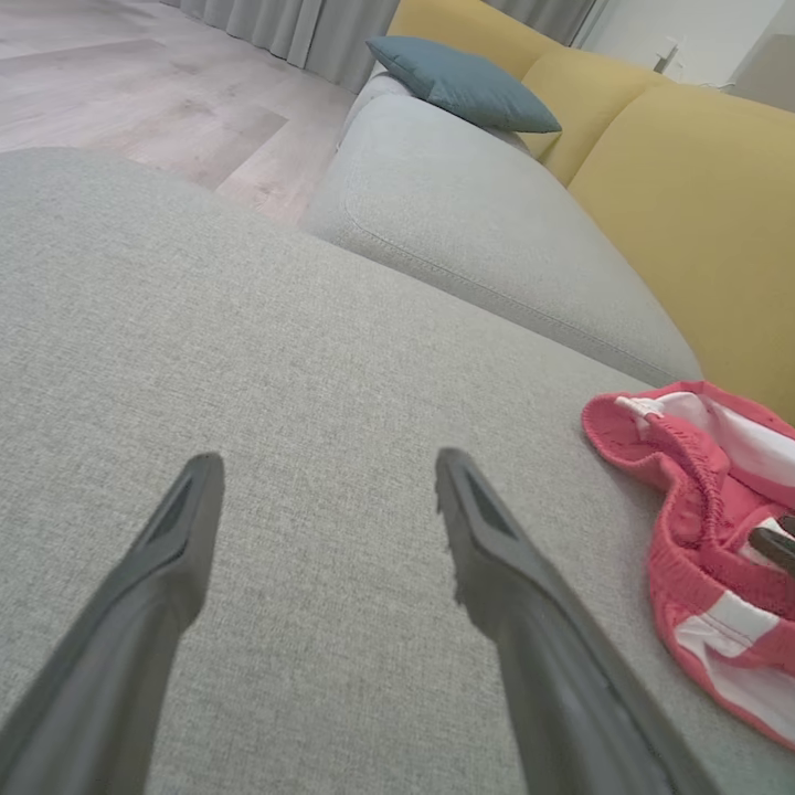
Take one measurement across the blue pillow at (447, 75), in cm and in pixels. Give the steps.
True span ≈ 65.5 cm
Edge pixels: (369, 38), (561, 130)
Span in the image = √((561 - 369)² + (130 - 38)²) = 213 px
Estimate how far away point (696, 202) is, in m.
0.929
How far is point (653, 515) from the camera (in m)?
0.292
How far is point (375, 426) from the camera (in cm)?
25.9
